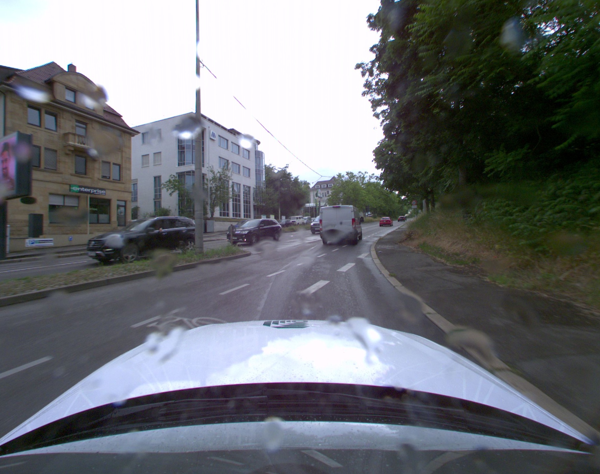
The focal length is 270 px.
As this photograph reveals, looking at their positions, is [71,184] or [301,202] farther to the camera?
[301,202]

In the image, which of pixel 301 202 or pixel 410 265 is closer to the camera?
pixel 410 265

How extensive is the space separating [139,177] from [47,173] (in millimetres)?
18879

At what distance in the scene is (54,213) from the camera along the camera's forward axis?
21.2m

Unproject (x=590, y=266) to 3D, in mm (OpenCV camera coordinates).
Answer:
(4886, 467, 5028)

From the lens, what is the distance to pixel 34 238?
17.2 metres

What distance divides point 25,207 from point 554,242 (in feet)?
95.7

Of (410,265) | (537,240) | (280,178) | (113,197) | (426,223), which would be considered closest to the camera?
(537,240)

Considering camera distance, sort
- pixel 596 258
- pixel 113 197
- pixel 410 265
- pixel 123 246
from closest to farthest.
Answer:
pixel 596 258, pixel 410 265, pixel 123 246, pixel 113 197

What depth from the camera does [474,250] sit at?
849 cm

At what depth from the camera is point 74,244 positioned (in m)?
19.4

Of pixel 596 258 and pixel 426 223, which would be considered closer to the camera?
pixel 596 258

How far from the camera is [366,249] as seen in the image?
43.6 ft

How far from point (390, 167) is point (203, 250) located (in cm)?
2081

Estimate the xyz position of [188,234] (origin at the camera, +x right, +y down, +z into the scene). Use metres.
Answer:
(-5.23, -0.13, 12.39)

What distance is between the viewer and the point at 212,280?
6.96 metres

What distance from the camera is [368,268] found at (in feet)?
28.1

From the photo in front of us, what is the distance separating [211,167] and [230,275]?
3542cm

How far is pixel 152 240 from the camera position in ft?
35.2

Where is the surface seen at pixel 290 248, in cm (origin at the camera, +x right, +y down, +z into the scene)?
(-56, 55, 1432)

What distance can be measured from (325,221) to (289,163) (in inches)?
2084

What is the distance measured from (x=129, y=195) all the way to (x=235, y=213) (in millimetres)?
19336

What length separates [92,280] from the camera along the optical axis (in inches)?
246
